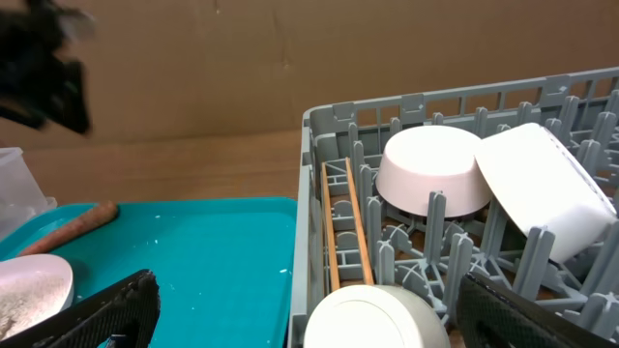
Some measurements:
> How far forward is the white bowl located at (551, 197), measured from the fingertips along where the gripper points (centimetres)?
11.7 cm
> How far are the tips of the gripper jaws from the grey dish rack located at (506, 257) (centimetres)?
25.8 cm
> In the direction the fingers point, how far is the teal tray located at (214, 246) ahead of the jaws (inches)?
8.9 in
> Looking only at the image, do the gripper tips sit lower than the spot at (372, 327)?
No
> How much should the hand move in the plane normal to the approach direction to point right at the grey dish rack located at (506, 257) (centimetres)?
17.7 cm right, then 11.3 cm down
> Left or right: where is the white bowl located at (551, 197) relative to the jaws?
Right
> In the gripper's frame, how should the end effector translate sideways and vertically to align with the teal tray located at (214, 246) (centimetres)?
11.0 cm left, then 16.0 cm down
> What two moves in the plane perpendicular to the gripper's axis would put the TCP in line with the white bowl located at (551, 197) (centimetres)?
16.8 cm right, then 3.3 cm down
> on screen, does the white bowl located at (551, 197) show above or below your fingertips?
Above
